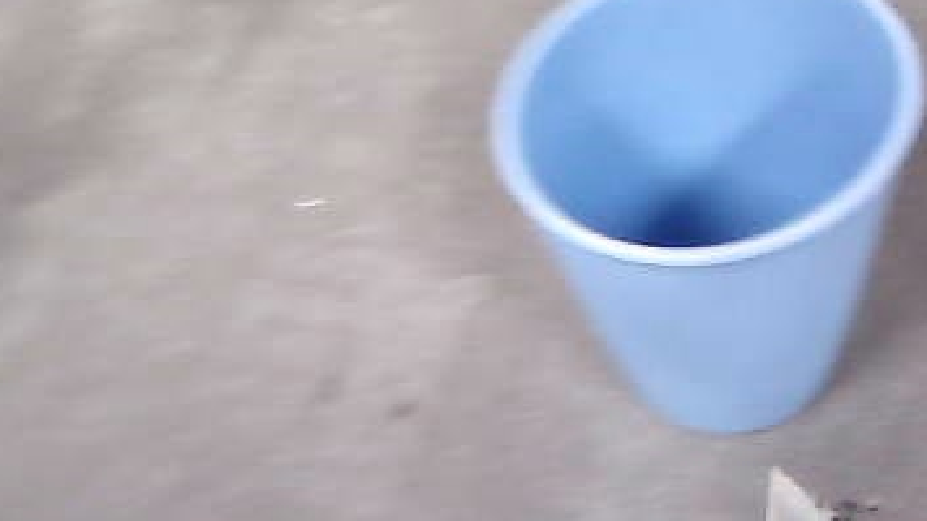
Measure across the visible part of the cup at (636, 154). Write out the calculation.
Real size ≈ 8.6 cm
Edges: (493, 105), (879, 238)
Size in pixels = √((879 − 493)² + (238 − 105)²) = 408 px
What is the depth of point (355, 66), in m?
0.428
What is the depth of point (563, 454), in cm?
32.5
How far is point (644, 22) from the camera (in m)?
0.274
